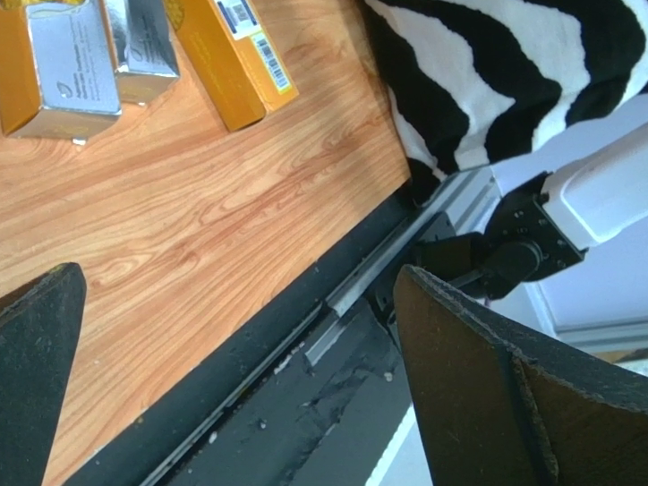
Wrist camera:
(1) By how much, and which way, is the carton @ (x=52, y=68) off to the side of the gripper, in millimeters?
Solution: 94 millimeters left.
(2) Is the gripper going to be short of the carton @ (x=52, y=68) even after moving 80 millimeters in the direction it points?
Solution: Yes.
